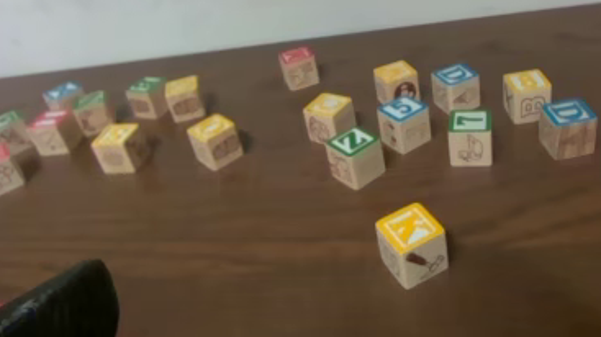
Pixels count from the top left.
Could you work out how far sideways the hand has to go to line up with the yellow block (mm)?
21 mm right
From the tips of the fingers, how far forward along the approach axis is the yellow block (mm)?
166 mm
